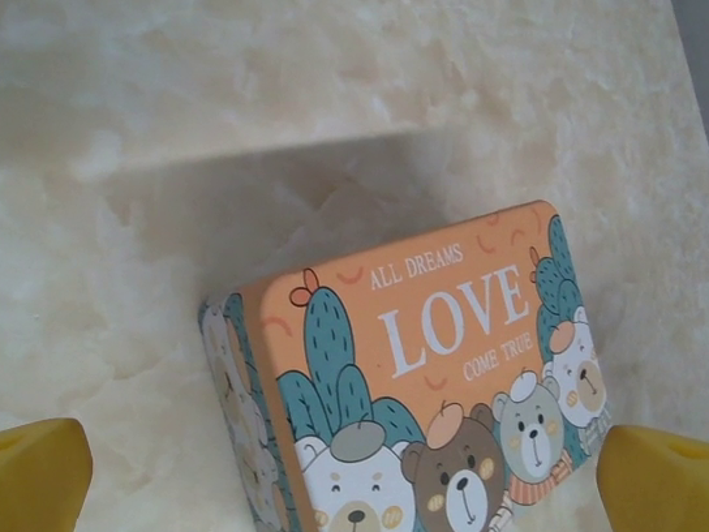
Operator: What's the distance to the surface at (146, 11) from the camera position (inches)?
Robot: It's 9.1 in away.
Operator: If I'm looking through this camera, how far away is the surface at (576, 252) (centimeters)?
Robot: Depth: 39.5 cm.
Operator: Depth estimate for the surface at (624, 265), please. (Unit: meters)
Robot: 0.431 m.
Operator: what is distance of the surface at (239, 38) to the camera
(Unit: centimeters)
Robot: Its depth is about 25.5 cm.
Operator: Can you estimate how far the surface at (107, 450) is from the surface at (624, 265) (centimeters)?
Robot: roughly 40.4 cm
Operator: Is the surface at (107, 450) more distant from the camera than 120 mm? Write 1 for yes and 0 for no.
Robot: 1
